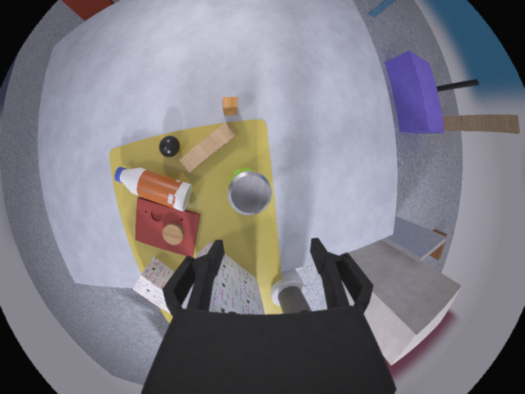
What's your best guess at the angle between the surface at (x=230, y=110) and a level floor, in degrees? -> 88°
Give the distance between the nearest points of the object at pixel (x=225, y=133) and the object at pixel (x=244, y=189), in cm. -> 4.9 centimeters
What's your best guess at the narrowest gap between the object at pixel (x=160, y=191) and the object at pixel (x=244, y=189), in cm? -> 6.9 centimeters
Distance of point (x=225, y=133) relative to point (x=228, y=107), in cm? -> 5.2 centimeters
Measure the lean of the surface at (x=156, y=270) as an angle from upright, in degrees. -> 0°
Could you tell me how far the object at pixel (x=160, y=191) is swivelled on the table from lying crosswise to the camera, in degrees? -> 20°
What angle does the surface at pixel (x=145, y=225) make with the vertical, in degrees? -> 90°
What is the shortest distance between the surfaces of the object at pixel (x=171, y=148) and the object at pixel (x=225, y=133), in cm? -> 1.2 centimeters
